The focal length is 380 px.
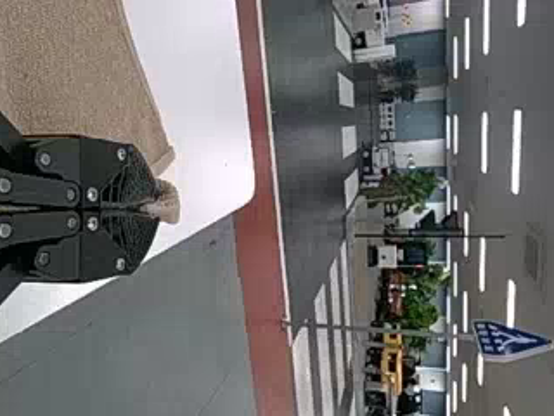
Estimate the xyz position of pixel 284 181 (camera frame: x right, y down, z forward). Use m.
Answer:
(0.073, -0.250, 3.503)

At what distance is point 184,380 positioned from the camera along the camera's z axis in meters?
1.873

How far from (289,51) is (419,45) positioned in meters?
11.970

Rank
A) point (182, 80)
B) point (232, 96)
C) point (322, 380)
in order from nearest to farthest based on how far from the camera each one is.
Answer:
point (182, 80) < point (232, 96) < point (322, 380)

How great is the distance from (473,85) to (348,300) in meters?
6.115

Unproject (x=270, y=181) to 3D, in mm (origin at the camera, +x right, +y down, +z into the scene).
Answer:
(-50, -224, 3146)

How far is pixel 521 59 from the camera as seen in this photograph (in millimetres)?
5261

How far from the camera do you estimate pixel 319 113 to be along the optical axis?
5.029 m

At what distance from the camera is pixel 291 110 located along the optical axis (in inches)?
148.34

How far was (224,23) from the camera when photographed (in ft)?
1.828

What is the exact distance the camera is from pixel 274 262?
10.414 feet

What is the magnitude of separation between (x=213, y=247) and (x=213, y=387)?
0.794m

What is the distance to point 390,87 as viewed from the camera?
1416.6cm

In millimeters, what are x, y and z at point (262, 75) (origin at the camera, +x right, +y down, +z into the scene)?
(-116, -1053, 2980)

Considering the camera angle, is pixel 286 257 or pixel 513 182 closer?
pixel 286 257

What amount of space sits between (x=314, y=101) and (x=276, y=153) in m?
1.786

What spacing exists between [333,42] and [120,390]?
5977 millimetres

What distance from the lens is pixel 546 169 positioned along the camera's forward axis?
14.594 ft

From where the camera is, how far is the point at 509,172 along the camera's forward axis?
6027mm

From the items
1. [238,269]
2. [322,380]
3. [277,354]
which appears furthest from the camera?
[322,380]

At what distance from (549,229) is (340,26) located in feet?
15.679

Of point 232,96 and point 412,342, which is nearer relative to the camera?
point 232,96
